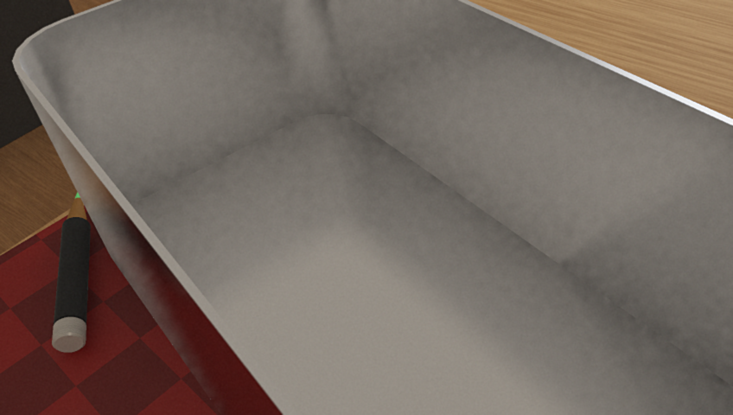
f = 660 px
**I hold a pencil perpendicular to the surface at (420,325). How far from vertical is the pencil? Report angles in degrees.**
0

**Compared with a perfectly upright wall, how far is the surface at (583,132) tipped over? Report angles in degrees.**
0

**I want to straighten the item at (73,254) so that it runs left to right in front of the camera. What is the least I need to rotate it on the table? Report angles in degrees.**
74

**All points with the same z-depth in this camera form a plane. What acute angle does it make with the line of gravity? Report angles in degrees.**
44

